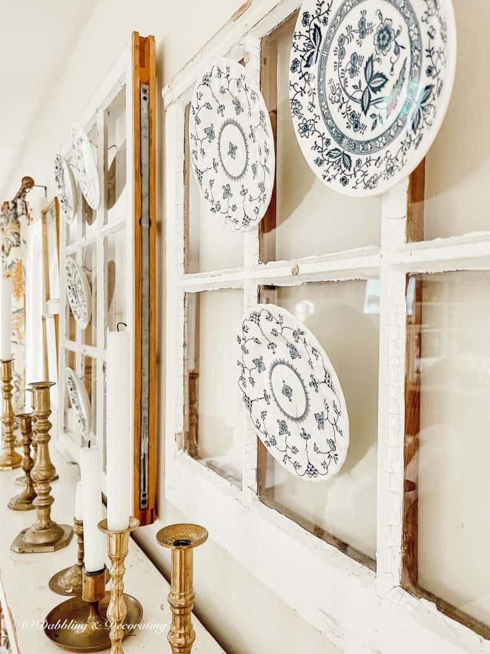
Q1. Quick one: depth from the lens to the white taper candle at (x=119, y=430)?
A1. That's 96 cm.

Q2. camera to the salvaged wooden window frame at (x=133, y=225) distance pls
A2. The salvaged wooden window frame at (x=133, y=225) sits about 122 cm away.

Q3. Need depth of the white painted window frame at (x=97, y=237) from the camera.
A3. 146 cm.

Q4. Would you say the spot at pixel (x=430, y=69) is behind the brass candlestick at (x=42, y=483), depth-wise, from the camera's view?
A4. No

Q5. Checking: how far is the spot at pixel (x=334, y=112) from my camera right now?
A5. About 81 cm from the camera.

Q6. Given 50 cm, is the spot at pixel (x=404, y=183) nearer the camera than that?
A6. No

